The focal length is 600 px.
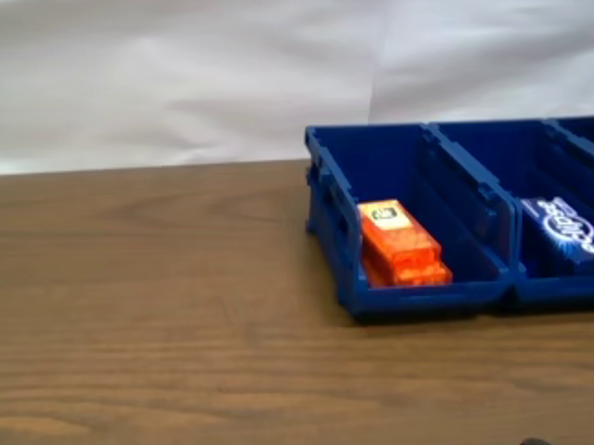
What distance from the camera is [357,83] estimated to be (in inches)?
24.12

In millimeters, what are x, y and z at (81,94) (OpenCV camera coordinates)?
(-209, -125, 563)

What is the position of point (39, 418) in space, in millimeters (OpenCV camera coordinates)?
(-141, 108, 307)

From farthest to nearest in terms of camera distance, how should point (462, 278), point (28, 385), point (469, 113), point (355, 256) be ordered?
point (469, 113), point (462, 278), point (355, 256), point (28, 385)

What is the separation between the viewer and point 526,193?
0.537 m

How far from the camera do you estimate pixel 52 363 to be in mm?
346

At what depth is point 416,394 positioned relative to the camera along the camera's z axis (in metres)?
0.347

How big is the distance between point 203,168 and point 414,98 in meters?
0.225

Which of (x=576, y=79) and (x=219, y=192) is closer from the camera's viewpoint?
(x=219, y=192)

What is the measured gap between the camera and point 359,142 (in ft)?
1.640

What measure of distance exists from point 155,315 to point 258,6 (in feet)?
1.026

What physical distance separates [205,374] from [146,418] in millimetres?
47

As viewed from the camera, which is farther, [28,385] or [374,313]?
[374,313]

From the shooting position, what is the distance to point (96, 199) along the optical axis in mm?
541

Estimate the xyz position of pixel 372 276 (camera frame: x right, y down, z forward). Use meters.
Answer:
(0.050, 0.037, 0.418)

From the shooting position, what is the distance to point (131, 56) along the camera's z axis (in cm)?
55.5

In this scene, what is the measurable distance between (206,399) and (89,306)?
4.86 inches

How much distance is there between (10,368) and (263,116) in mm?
362

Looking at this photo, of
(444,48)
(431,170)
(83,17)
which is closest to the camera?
(431,170)

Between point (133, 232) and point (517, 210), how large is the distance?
29.1cm

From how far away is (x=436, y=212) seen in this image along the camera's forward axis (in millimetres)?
469

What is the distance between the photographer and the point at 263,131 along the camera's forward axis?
24.32 inches

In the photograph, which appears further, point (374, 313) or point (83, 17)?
point (83, 17)
